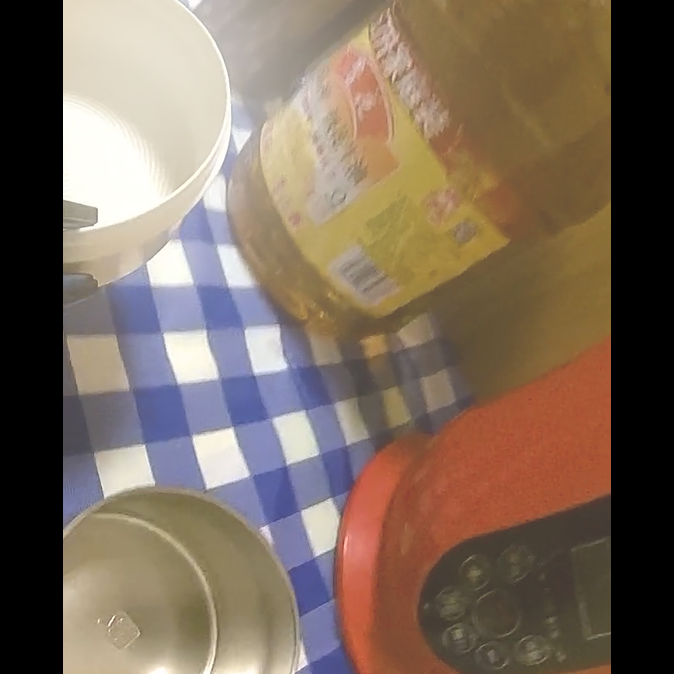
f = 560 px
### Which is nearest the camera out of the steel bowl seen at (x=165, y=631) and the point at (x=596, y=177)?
steel bowl seen at (x=165, y=631)

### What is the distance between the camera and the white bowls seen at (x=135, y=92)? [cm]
17.8

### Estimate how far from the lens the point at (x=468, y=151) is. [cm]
26.5

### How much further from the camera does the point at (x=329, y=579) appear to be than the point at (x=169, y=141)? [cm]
12.2

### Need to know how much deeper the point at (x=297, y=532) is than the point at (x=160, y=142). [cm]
11.7

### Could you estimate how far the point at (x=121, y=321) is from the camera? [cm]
26.5

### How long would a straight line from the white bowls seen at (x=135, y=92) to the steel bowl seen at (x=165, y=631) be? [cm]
22.1

